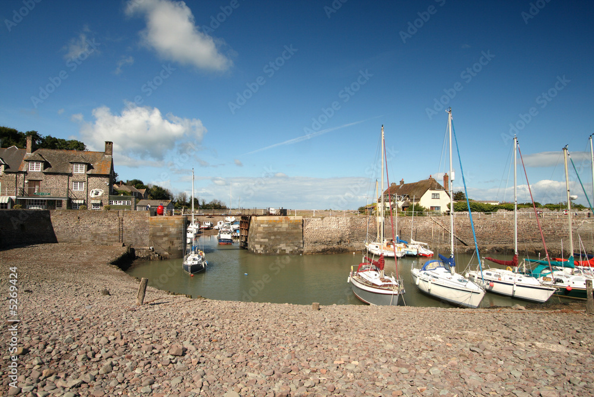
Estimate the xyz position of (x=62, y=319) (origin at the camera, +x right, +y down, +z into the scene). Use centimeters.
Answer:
(-677, 349, 860)

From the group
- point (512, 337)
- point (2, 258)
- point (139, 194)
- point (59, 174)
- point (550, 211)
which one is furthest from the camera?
point (139, 194)

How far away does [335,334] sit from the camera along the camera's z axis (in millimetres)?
9031

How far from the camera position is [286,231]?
33.9 meters

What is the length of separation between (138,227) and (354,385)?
29801mm

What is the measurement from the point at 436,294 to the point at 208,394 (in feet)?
48.7

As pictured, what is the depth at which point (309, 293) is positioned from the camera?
1845 centimetres

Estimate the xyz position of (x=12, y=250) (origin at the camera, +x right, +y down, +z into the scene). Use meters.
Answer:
(-22.18, 4.02, 23.23)

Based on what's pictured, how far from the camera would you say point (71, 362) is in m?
6.17

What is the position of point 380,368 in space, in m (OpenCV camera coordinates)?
(1.90, 3.86, 6.78)

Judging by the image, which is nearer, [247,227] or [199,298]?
[199,298]

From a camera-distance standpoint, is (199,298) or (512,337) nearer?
(512,337)

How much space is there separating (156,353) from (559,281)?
20.7 meters

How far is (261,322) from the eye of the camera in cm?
998

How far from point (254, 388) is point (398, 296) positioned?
40.7 feet

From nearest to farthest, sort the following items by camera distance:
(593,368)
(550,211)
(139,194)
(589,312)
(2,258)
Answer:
(593,368)
(589,312)
(2,258)
(550,211)
(139,194)

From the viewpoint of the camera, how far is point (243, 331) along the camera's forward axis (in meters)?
9.01

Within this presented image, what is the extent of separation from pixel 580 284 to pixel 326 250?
73.0ft

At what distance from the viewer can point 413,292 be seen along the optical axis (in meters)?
18.5

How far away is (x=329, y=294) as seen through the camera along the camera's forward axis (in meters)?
17.9

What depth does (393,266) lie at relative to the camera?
28.2 m

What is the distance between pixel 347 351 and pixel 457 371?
8.28 ft

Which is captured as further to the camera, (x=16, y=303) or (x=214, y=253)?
(x=214, y=253)
